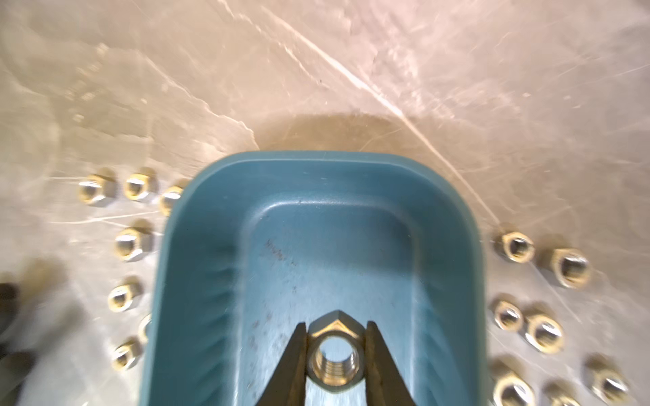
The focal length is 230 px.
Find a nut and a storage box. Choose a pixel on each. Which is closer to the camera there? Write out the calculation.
Nut: at (334, 362), depth ≈ 9.4 cm
Storage box: at (217, 225), depth ≈ 15.6 cm
Compare the depths: 9.4 < 15.6
Closer: nut
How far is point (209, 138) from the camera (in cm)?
20.3
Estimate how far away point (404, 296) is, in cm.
16.6
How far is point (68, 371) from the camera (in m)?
0.190
